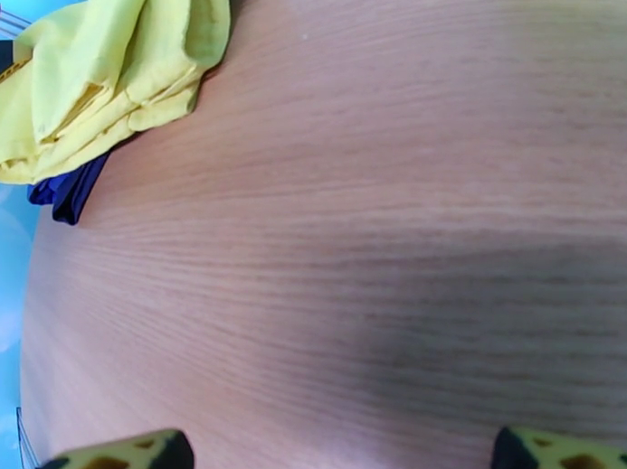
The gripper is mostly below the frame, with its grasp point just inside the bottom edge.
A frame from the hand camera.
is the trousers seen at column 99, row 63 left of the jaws Yes
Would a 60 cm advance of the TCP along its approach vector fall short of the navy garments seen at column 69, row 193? No
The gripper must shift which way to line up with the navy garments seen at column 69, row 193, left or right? From what I can see, left.
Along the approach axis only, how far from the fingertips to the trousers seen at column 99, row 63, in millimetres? Still 162 mm.
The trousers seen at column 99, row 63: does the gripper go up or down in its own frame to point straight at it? Move up.
